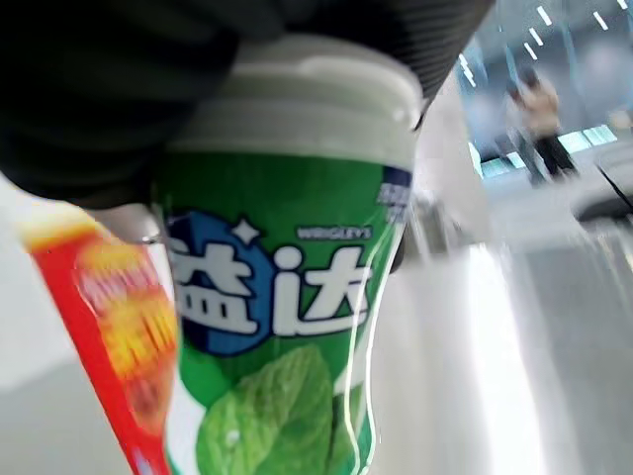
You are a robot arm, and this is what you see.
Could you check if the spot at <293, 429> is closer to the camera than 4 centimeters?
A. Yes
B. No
B

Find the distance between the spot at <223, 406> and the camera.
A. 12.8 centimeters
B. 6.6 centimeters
B

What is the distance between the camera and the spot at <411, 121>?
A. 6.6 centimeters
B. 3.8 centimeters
A

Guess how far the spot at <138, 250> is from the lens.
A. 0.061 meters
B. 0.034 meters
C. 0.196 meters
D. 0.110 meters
C

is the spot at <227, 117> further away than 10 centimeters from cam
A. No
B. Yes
A

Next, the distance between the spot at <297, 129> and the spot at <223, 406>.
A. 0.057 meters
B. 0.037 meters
A

